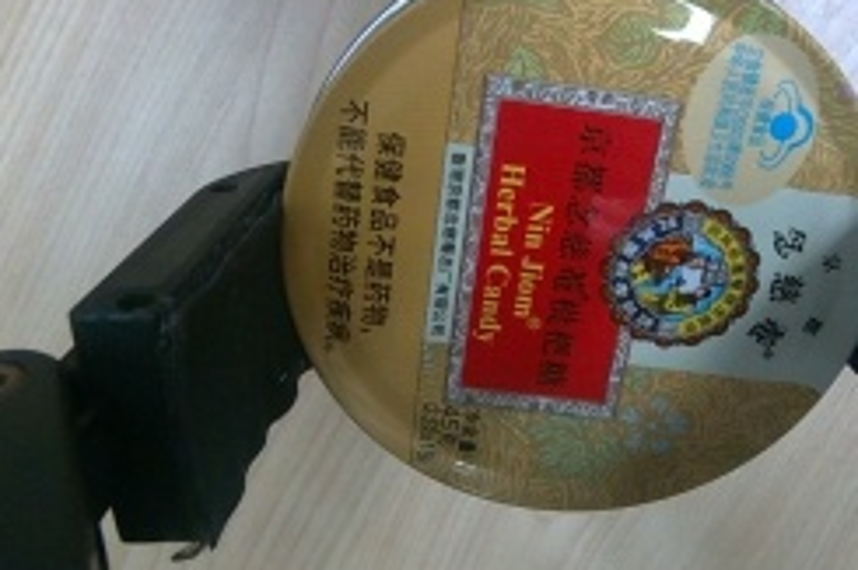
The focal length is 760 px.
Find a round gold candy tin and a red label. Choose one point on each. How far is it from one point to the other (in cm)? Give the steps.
Round gold candy tin: at (583, 232), depth ≈ 8.5 cm
Red label: at (572, 159), depth ≈ 8.2 cm
Gap in the image plane ≈ 0.8 cm
Depth gap = 8.5 - 8.2 = 0.3 cm
Total distance = √(gap in the image plane² + depth gap²) = √(0.8² + 0.3²) = 0.9 cm
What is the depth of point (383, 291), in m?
0.09
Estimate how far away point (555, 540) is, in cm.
22.8
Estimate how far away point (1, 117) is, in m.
0.22
